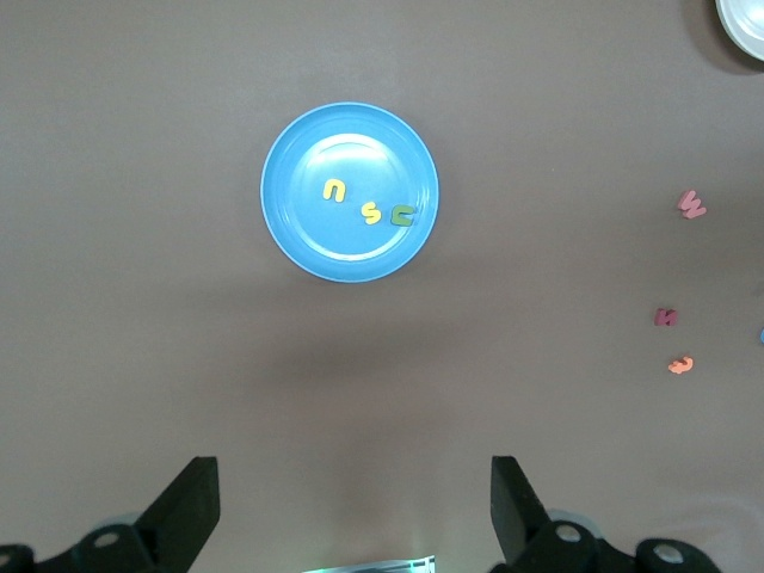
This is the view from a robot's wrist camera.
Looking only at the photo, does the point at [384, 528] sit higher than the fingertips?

no

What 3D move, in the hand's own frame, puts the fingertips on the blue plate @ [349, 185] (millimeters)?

left by 32, up by 151, forward by 382

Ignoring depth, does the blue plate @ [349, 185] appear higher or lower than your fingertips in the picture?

higher

